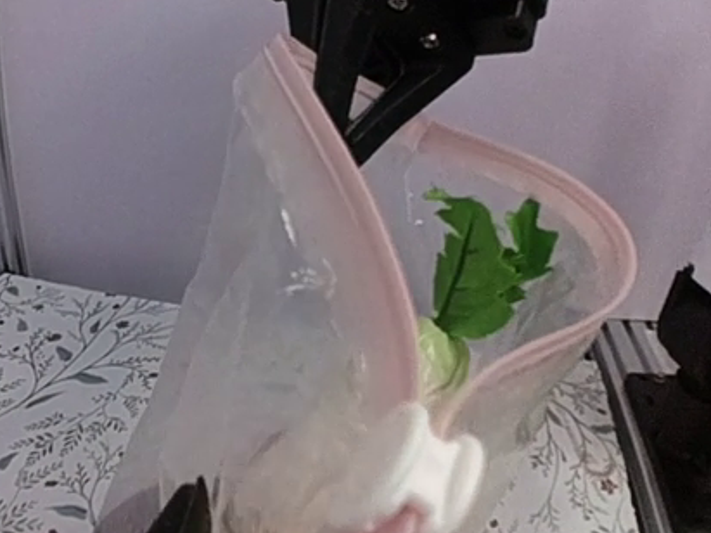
Prompt: Is the camera closer to the spot at pixel (616, 33) than to the white slider at pixel (436, 468)? Answer yes or no.
Response: no

Prompt: Need the farther of the spot at pixel (57, 217) and the spot at pixel (602, 137) from the camera. Tell me briefly.
Response: My answer is the spot at pixel (57, 217).

Prompt: Roughly how far is the spot at pixel (371, 137) from the white slider at pixel (436, 468) in the actual scene, in m? Tell me briefly.
Response: I'd say 0.135 m.

